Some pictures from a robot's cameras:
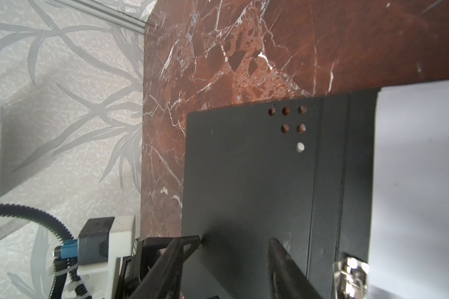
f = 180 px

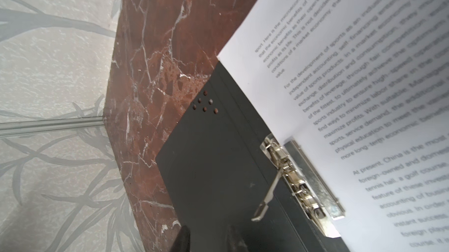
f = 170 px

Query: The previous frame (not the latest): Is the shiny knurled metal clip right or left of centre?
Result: right
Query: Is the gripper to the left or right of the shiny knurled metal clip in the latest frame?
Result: left
